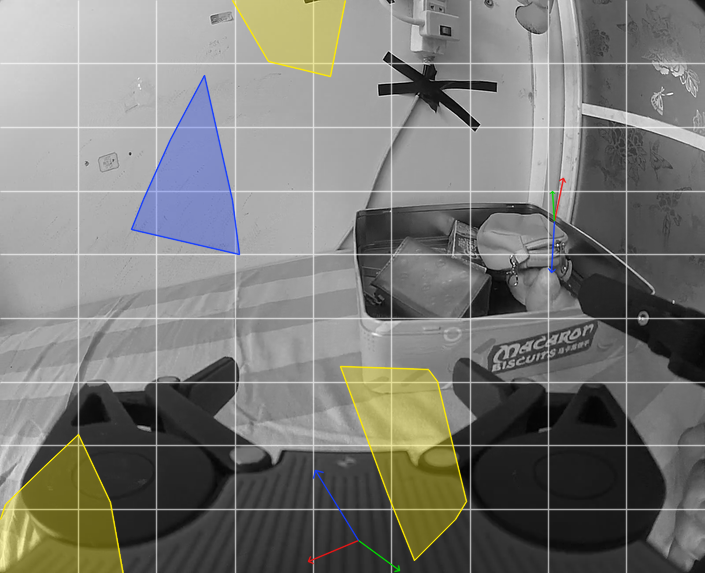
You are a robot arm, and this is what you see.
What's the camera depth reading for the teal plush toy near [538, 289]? 0.249 metres
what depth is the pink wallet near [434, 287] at 0.276 metres
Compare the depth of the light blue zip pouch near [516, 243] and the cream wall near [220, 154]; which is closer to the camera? the light blue zip pouch
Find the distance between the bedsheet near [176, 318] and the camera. 0.384 metres
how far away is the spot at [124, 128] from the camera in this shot 0.350 metres
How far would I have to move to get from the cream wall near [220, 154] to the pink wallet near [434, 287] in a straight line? 0.342 metres
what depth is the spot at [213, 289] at 0.448 metres
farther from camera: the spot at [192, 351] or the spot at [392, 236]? the spot at [392, 236]
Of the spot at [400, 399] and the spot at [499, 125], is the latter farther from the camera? yes
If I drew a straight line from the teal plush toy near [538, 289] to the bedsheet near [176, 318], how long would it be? 0.407 metres
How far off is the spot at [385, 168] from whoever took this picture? 0.494 metres
